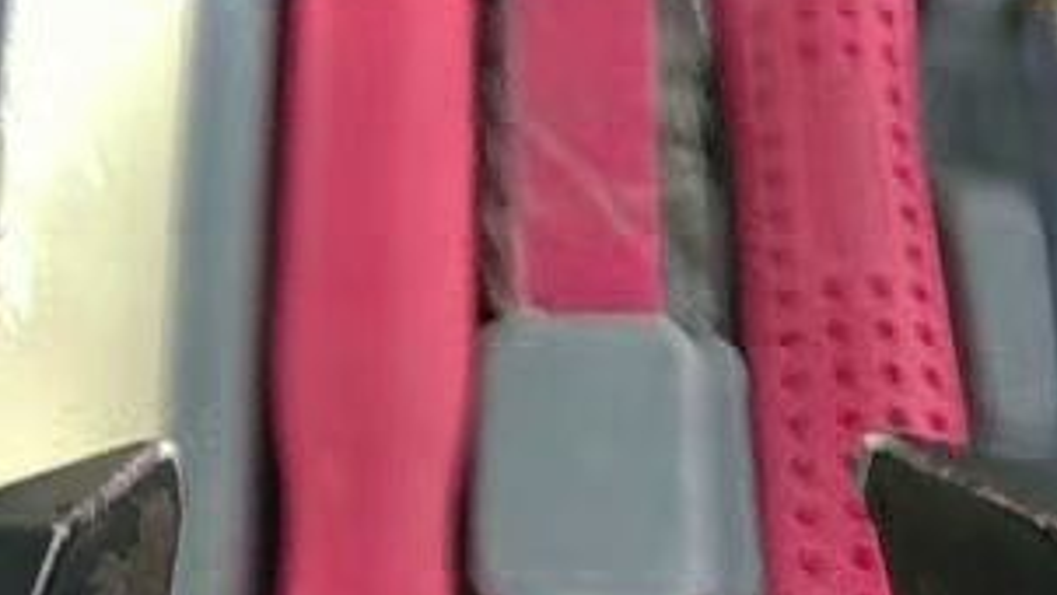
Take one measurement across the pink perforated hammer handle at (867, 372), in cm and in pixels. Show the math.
Actual span ≈ 1.9 cm
Edges: (759, 383), (954, 365)
Apparent span = √((954 - 759)² + (383 - 365)²) = 196 px
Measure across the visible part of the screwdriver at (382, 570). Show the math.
Actual span ≈ 1.8 cm
Edges: (278, 568), (456, 573)
Apparent span = √((456 - 278)² + (573 - 568)²) = 178 px
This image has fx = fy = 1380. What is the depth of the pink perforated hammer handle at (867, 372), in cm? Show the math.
Distance = focal length · actual span / apparent span = 1380 · 1.9 / 196 = 13.4 cm
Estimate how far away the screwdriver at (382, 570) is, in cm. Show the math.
Distance = focal length · actual span / apparent span = 1380 · 1.8 / 178 = 14.0 cm
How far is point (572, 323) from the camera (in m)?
0.138
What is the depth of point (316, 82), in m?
0.149
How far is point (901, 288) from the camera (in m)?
0.138
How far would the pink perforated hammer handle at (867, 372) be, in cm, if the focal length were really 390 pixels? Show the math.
Distance = focal length · actual span / apparent span = 390 · 1.9 / 196 = 3.8 cm
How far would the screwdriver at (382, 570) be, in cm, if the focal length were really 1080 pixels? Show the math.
Distance = focal length · actual span / apparent span = 1080 · 1.8 / 178 = 10.9 cm
